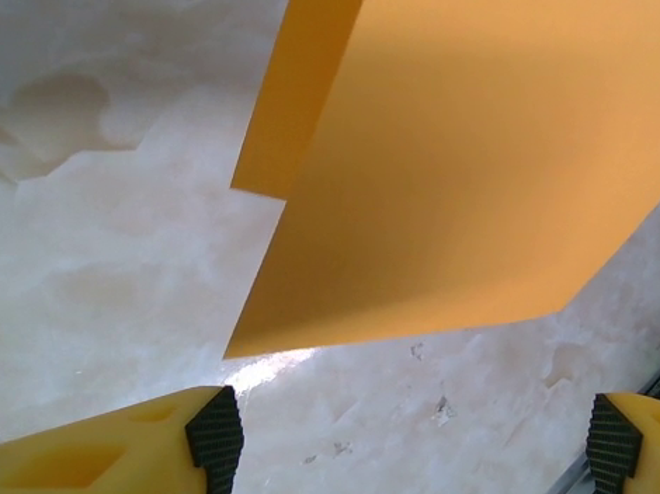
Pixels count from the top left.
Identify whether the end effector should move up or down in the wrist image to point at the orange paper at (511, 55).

Up

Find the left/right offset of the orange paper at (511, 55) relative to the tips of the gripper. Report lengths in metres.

Right by 0.015 metres

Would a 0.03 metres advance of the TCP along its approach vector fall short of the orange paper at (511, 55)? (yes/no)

No

